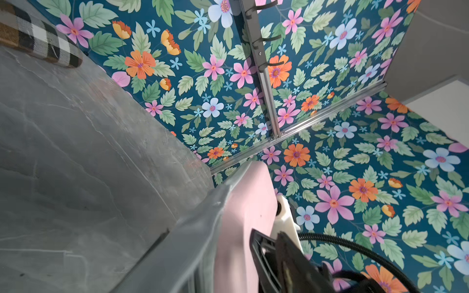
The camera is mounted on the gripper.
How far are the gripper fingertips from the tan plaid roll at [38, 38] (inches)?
15.1 in

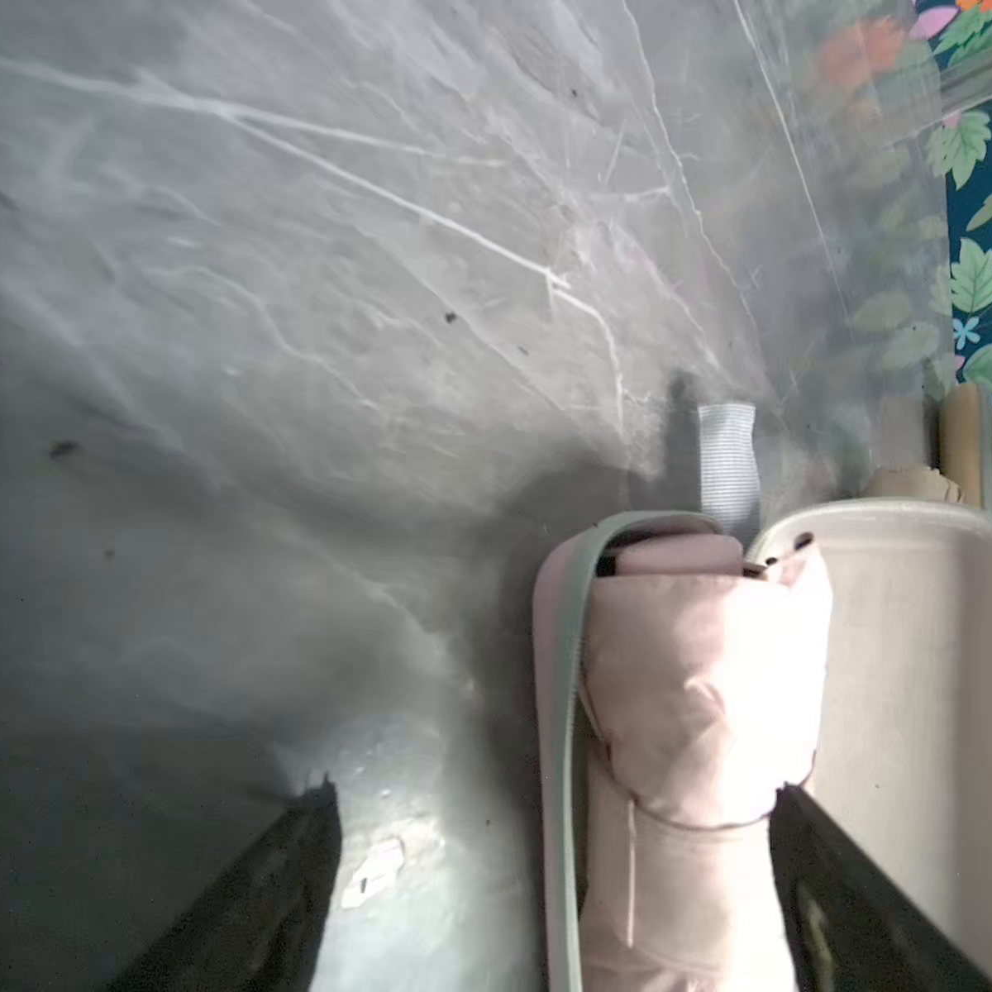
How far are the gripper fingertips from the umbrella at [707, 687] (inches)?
1.5 in

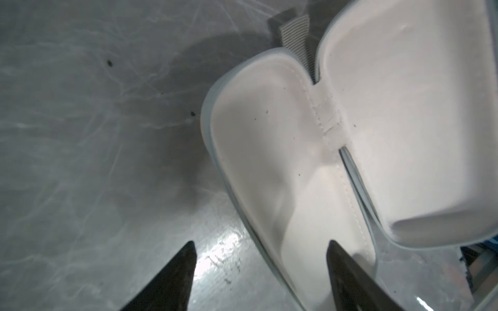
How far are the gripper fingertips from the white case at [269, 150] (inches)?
2.2 in

